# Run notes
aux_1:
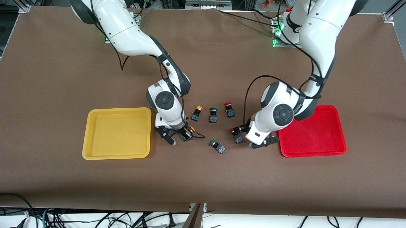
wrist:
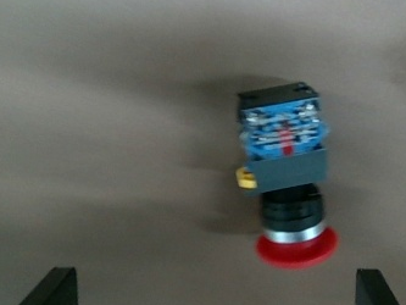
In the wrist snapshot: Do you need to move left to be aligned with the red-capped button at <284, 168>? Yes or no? no
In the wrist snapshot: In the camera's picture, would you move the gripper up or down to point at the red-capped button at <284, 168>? up
